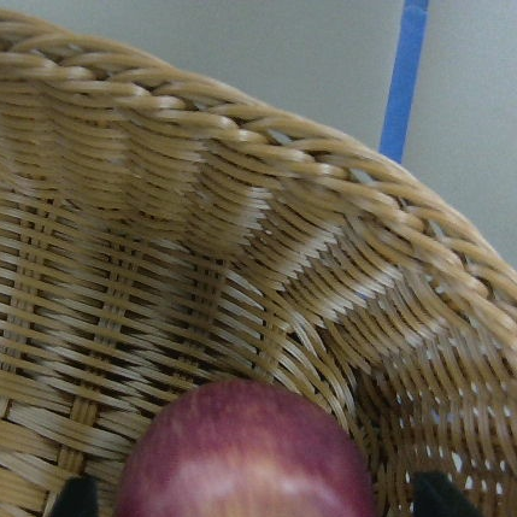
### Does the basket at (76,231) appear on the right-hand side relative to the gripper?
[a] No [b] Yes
a

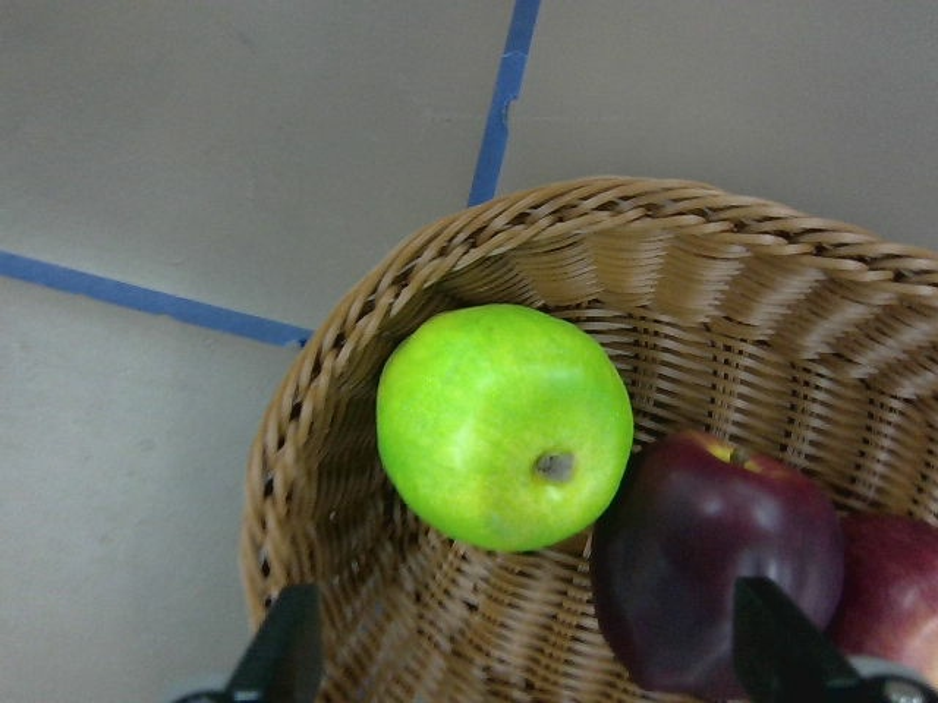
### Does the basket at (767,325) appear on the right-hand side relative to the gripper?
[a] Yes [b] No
a

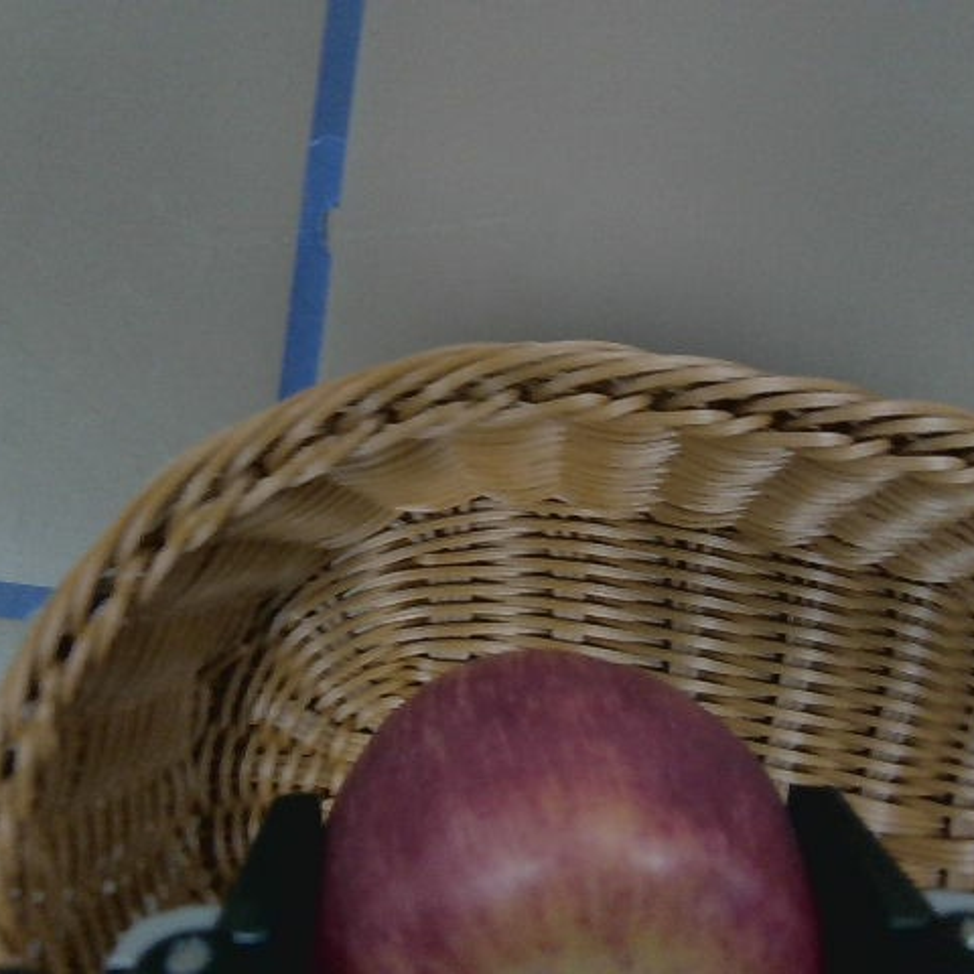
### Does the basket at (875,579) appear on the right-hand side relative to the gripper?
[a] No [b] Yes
b

